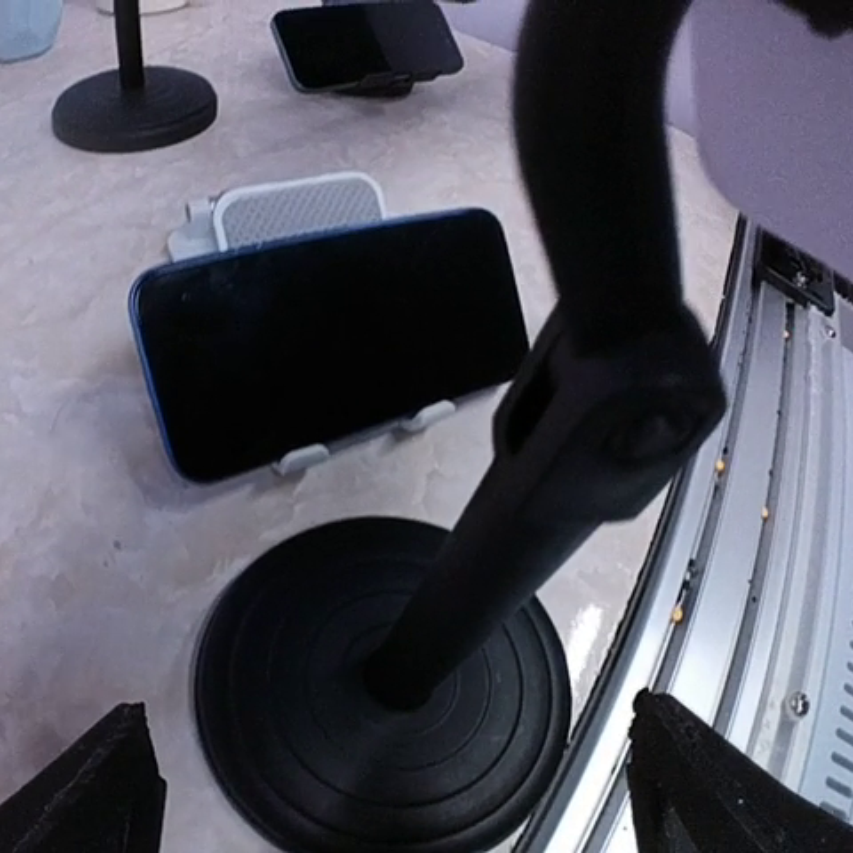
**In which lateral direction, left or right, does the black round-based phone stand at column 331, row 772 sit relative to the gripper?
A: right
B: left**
B: left

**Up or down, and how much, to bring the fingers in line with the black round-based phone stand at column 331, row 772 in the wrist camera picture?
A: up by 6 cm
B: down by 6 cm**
B: down by 6 cm

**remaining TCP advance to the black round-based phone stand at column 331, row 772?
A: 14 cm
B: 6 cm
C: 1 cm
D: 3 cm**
D: 3 cm

